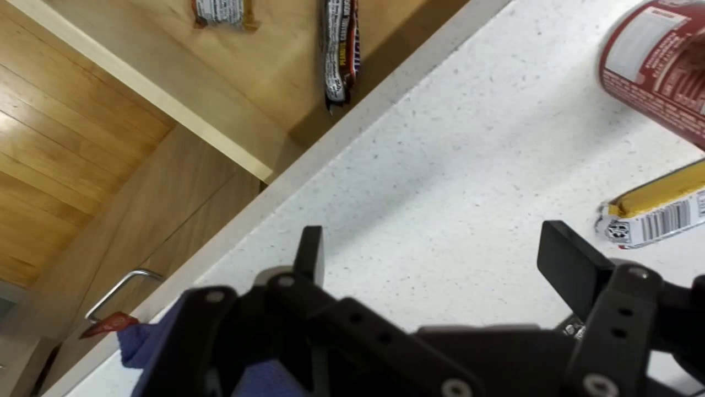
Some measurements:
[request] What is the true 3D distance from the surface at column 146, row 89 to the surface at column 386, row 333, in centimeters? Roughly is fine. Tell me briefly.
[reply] Roughly 25 centimeters.
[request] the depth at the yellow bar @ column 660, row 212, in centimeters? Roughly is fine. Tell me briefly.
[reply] Close to 29 centimeters.
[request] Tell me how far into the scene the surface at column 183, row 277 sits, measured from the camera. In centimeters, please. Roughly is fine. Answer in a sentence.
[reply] I'd estimate 30 centimeters.
